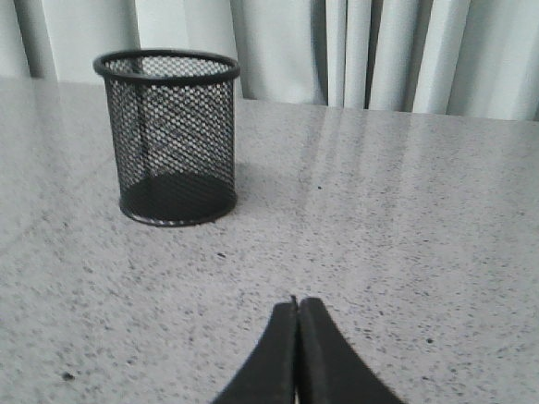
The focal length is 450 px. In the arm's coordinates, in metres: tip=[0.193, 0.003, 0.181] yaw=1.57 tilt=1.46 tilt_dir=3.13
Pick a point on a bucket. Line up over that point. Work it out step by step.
Bucket: at (172, 137)
Going straight down, the gripper lands: below the picture
Error right in the picture ≈ -0.072 m
Error up in the picture ≈ 0.170 m
Picture right, in the arm's axes = (cos(yaw), sin(yaw)) = (cos(1.57), sin(1.57)) = (0.001, 1.000)
Picture up, in the arm's axes = (-sin(yaw), cos(yaw)) = (-1.000, 0.001)
Move = error right × picture right + error up × picture up = -0.072 × (0.001, 1.000) + 0.170 × (-1.000, 0.001) = (-0.170, -0.072) m
Goal = tip + move = (0.193, 0.003) + (-0.170, -0.072) = (0.023, -0.069) m
Distance to move = √((-0.170)² + (-0.072)²) = 0.185 m
Lined up already (within 0.02 m)? 0.185 ≥ 0.02, so no
